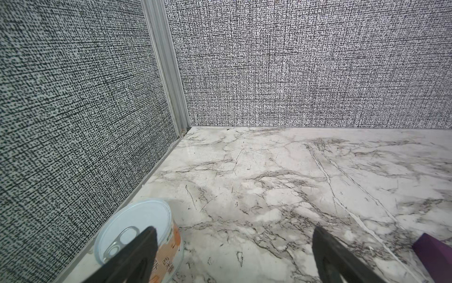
Prompt: Where does the white-lidded can sit, left or right, with respect to the gripper?
Response: left

Prompt: How much further along its pointing direction must the tool tip go to reach the level of the white-lidded can (cm)? Roughly is fine. Spell it out.
Response: seven centimetres

